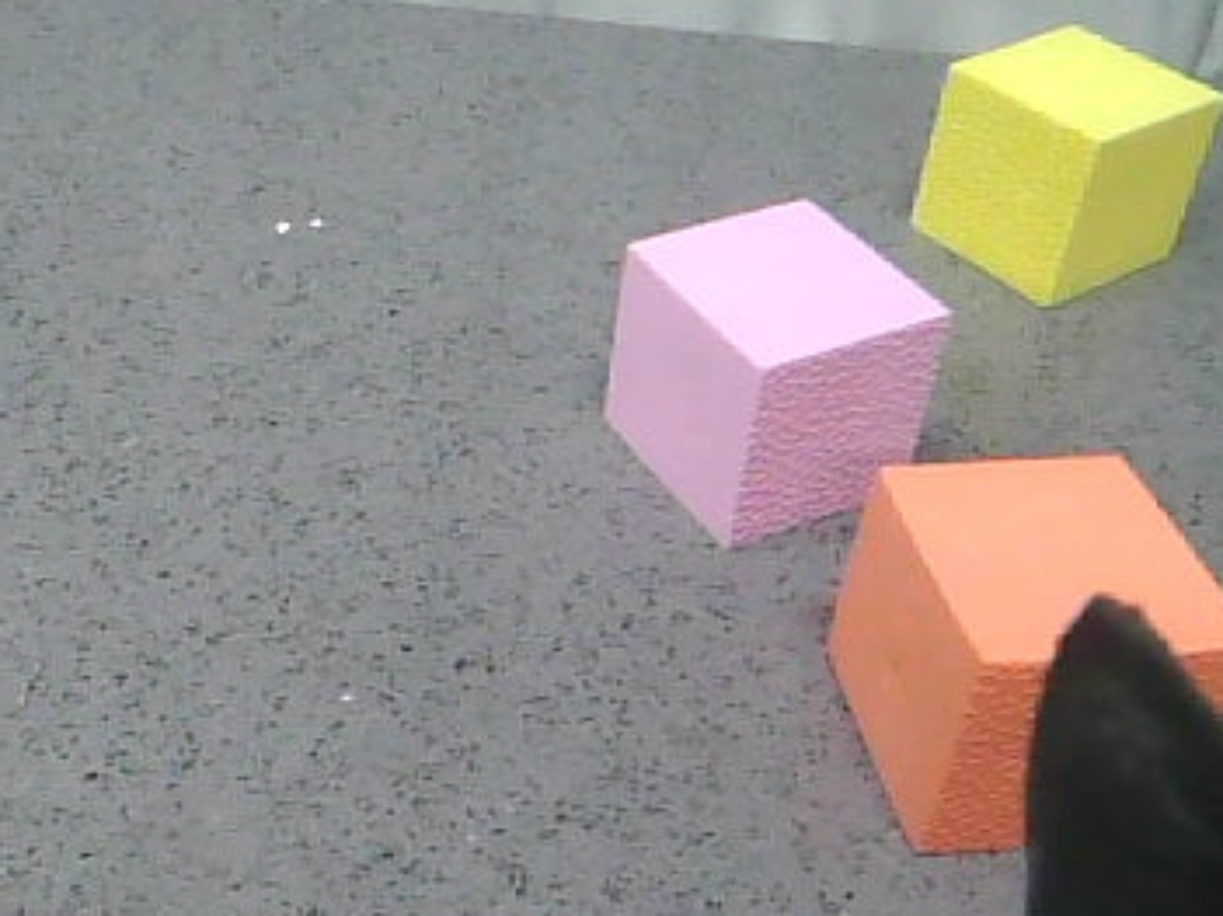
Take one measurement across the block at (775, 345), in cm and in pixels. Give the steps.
Actual size ≈ 8.2 cm
Endpoints: (650, 463), (876, 251)
Apparent size = √((876 - 650)² + (463 - 251)²) = 310 px
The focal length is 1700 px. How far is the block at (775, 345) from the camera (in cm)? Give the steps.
Depth = focal length · actual size / apparent size = 1700 · 8.2 / 310 = 45.0 cm
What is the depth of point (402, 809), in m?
0.376
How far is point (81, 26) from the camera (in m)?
0.675
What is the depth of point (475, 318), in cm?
52.8
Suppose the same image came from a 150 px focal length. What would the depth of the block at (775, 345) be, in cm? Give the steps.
Depth = focal length · actual size / apparent size = 150 · 8.2 / 310 = 4.0 cm
